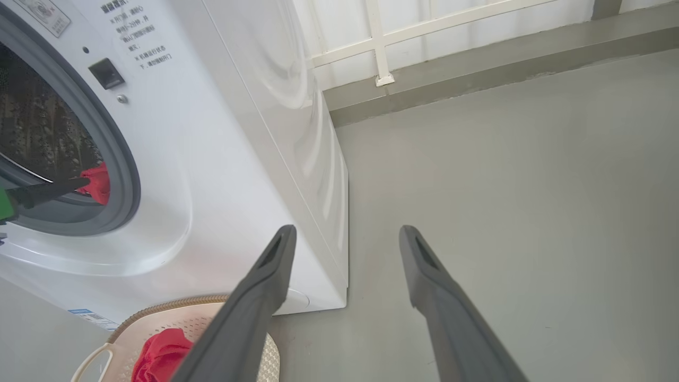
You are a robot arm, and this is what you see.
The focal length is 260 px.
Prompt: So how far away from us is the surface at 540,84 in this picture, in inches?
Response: 33.5 in

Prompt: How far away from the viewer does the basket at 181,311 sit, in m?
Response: 0.463 m

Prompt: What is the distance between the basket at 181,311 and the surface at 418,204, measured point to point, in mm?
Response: 552 mm

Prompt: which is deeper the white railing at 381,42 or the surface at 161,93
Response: The white railing at 381,42

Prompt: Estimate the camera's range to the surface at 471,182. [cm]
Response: 64.5 cm

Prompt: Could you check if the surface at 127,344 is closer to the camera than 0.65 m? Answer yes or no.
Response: Yes

